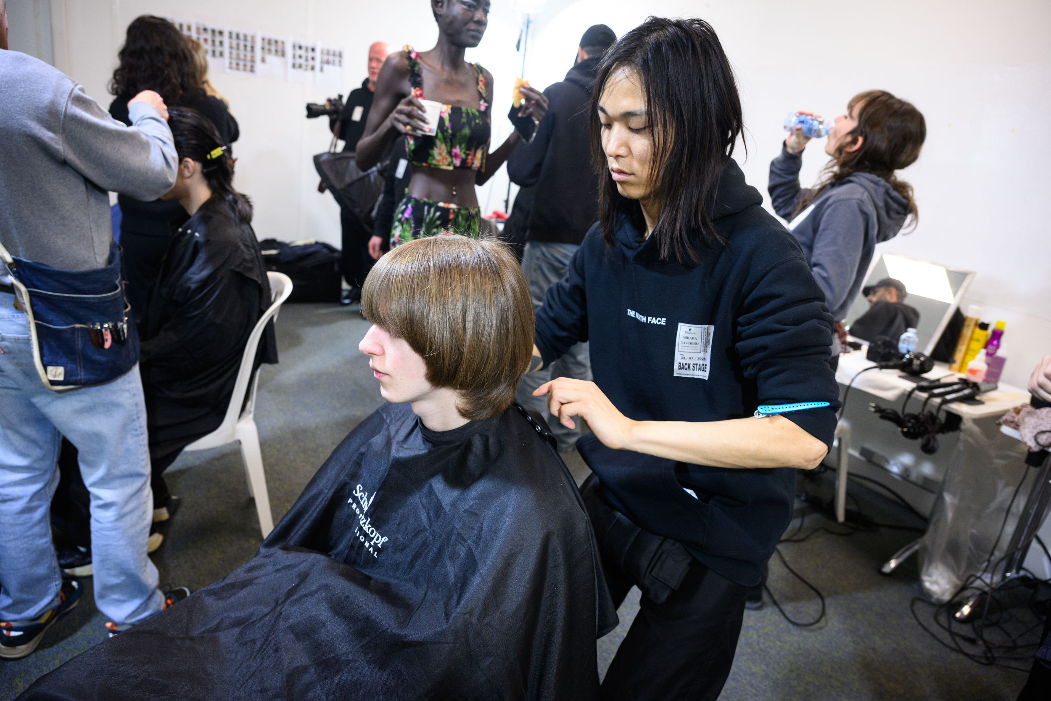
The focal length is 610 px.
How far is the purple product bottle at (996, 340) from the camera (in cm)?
231.8
